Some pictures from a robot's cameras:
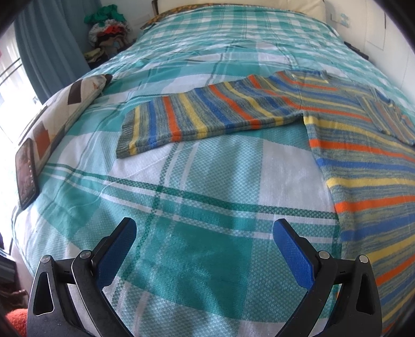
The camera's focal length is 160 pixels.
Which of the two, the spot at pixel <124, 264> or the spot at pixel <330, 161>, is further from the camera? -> The spot at pixel <330, 161>.
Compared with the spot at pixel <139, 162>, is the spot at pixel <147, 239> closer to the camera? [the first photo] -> Yep.
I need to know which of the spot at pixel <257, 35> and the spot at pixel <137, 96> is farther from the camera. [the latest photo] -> The spot at pixel <257, 35>.
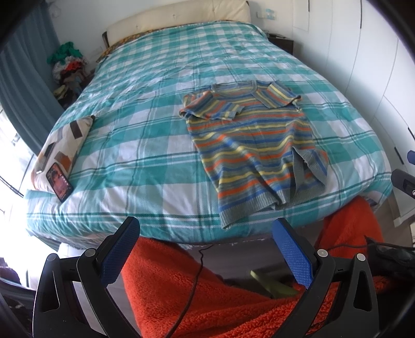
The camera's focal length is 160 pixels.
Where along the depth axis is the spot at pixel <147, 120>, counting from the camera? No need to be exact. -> 51 cm.
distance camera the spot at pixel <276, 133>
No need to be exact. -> 40 cm.
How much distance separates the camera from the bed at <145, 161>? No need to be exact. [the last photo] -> 41 cm.
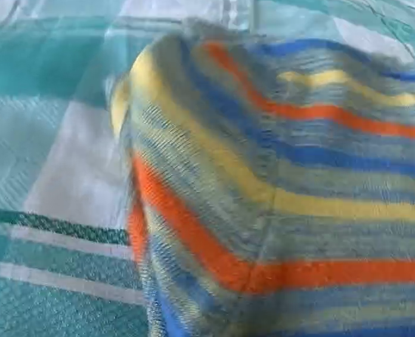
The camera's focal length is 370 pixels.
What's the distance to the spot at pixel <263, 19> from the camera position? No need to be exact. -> 29 cm.
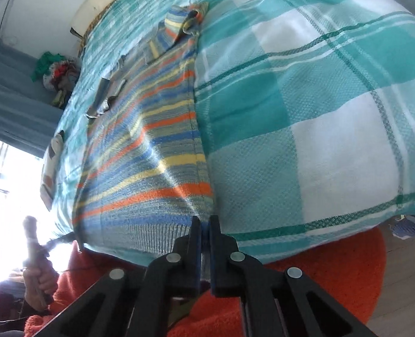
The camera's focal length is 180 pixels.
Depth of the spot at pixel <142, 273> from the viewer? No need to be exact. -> 7 cm.
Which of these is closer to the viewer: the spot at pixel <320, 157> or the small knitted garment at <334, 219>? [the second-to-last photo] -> The small knitted garment at <334, 219>.
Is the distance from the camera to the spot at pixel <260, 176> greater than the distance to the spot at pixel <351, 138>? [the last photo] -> Yep.
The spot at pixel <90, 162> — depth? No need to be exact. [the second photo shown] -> 46 cm.
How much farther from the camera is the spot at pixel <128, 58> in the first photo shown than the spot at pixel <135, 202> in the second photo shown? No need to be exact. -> 29 cm.
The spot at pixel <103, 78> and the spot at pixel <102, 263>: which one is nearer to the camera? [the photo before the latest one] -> The spot at pixel <102, 263>.
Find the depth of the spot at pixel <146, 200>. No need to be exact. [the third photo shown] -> 13 cm.
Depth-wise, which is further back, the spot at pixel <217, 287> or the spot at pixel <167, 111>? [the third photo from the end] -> The spot at pixel <167, 111>.
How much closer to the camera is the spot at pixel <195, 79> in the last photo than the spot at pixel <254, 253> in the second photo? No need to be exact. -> 44 cm.
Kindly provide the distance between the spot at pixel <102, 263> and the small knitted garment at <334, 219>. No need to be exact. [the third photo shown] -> 9 cm.
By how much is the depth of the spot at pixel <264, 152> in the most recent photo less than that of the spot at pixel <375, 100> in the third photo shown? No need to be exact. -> 8 cm.
